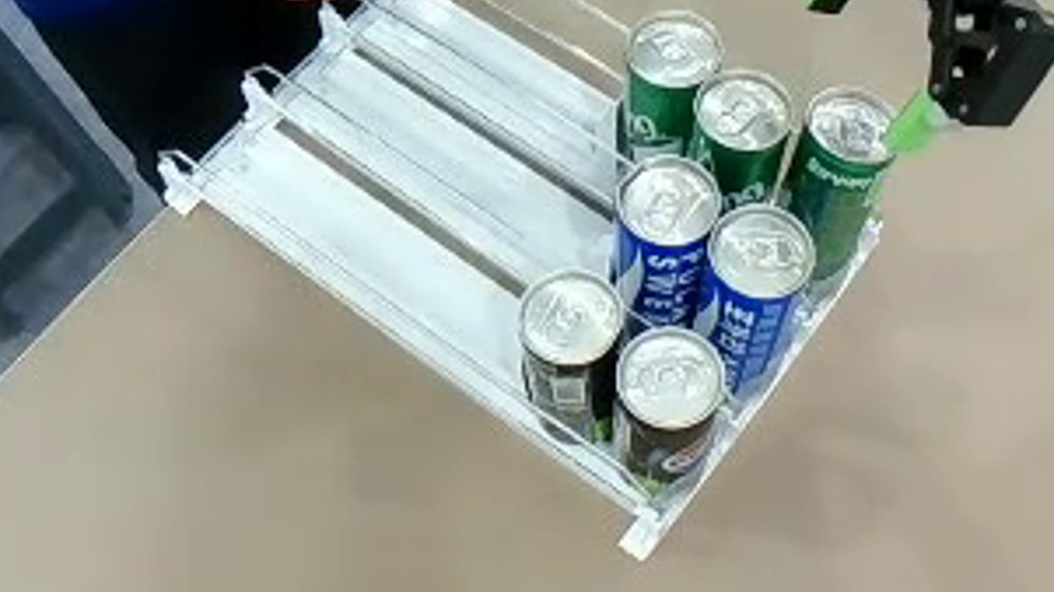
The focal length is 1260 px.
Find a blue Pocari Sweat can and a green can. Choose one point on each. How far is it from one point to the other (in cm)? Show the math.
Blue Pocari Sweat can: at (765, 250), depth ≈ 60.2 cm
Green can: at (842, 162), depth ≈ 62.2 cm
Difference across the image ≈ 6.3 cm
Depth difference = 62.2 − 60.2 = 2.0 cm
Distance = √(difference across the image² + depth difference²) = √(6.3² + 2.0²) = 6.6 cm
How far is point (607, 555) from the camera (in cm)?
67.8
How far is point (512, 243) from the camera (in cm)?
76.5
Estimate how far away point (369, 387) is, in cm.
73.0
